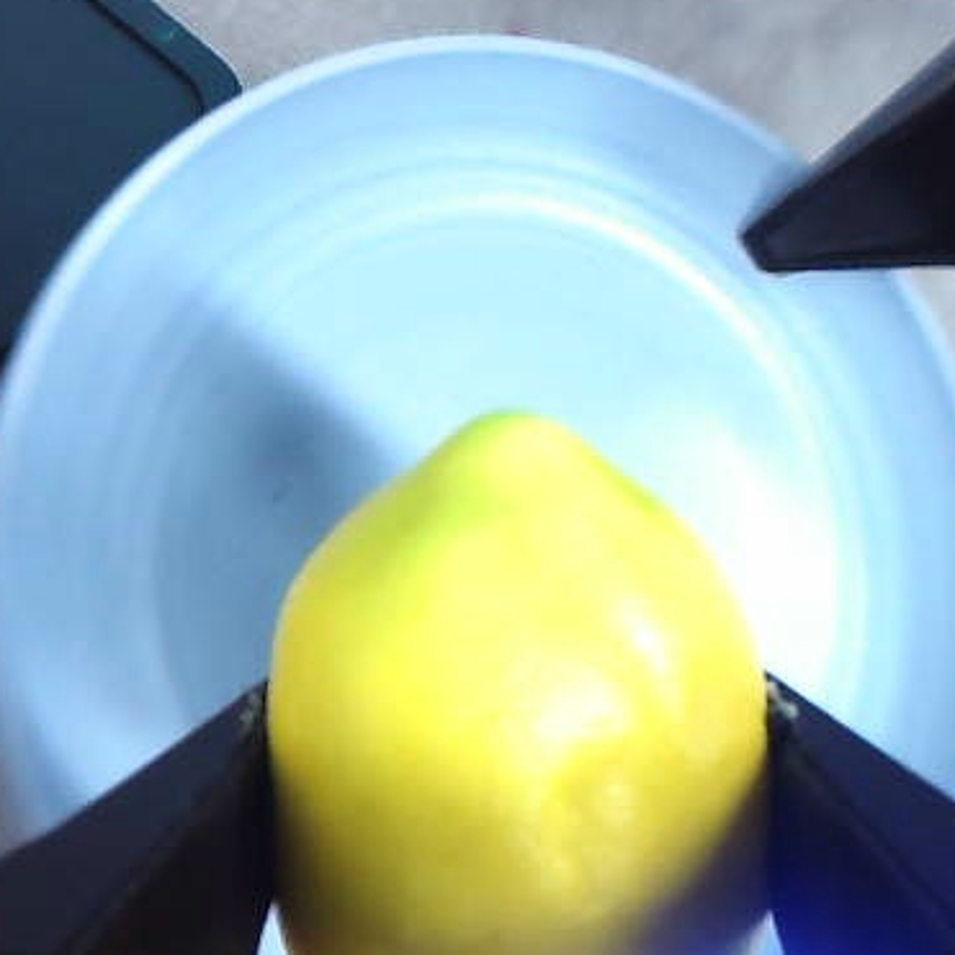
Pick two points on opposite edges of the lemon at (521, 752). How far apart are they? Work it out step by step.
True size: about 4.8 cm
Edge pixels: (271, 752), (765, 752)
Size in the image = 765 - 271 = 494 px
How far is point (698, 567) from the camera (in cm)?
11.9
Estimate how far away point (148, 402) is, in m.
0.24
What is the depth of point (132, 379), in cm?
23.4
